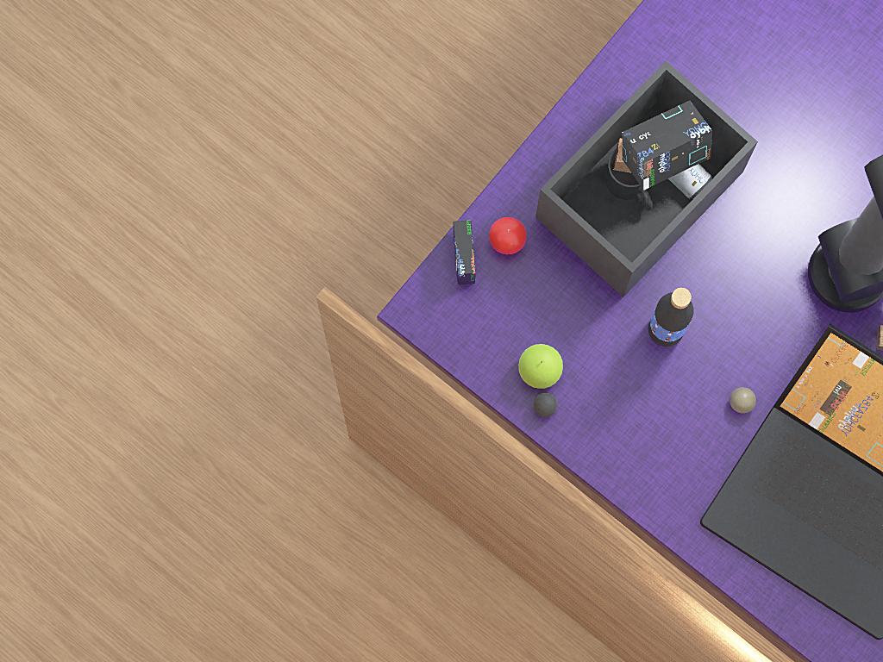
Does the camera see the surface at [712, 526] from a shorter distance than the surface at [318, 153]?
Yes
What distance separates the laptop at [817, 484] from the camera in meters?
The distance from the camera to the laptop at [817, 484] is 3.5 m.
how far away is the surface at [518, 140] from the camera in this shot
(in meters)
Relative to the camera, the surface at [518, 140] sits at a depth of 4.5 m.
